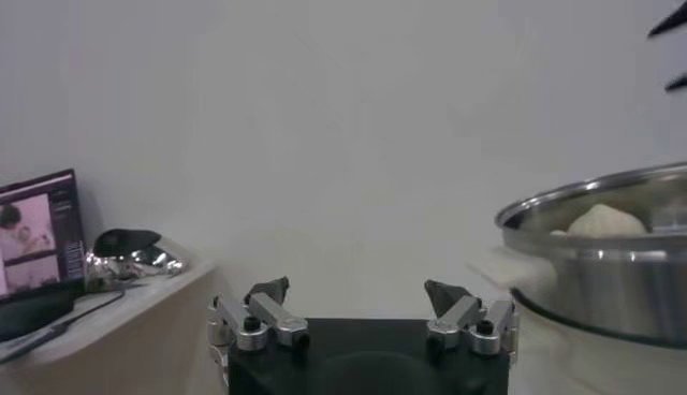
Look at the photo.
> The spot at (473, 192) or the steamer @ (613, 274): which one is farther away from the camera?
the spot at (473, 192)
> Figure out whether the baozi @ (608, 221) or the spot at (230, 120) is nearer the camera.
the baozi @ (608, 221)
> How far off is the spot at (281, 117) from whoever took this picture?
65.7cm
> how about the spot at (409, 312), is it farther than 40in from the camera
no
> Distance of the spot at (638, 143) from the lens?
59.8cm
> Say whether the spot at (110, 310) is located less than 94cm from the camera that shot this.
yes
